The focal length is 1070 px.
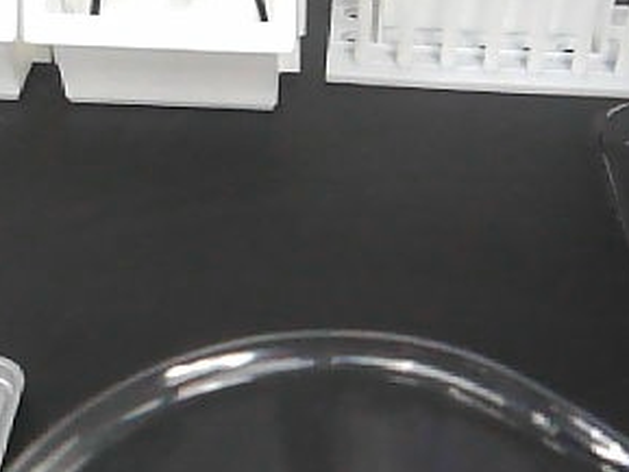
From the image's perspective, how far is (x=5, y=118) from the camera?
659 mm

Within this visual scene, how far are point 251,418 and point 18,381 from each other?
39.1 cm

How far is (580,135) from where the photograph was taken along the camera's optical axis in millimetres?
658

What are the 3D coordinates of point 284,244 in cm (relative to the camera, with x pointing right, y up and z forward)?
(-1.6, -0.5, 57.5)

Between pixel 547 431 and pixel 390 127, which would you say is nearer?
pixel 547 431

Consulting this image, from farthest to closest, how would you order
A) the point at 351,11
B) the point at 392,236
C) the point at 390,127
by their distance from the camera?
the point at 351,11, the point at 390,127, the point at 392,236

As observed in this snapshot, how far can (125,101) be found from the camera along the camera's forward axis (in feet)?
2.212

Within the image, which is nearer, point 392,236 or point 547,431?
point 547,431

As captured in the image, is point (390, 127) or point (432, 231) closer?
point (432, 231)

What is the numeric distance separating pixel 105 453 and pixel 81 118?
22.56 inches

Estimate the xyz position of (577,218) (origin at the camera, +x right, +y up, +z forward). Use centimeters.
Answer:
(14.6, 0.9, 59.7)

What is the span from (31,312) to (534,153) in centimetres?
30.5

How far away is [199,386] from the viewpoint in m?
0.115

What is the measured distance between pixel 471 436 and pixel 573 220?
0.499 m

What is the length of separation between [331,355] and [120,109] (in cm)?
57.5

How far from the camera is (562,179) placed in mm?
625

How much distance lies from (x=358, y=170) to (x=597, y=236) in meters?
0.140

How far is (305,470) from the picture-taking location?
118mm

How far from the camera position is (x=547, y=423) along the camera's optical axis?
0.111m

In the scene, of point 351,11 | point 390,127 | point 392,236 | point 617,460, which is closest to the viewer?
point 617,460

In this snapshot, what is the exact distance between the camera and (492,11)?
70.2 centimetres

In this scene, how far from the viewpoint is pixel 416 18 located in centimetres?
71.2

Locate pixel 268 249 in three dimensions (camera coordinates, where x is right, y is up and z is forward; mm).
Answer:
(-24, -7, 571)
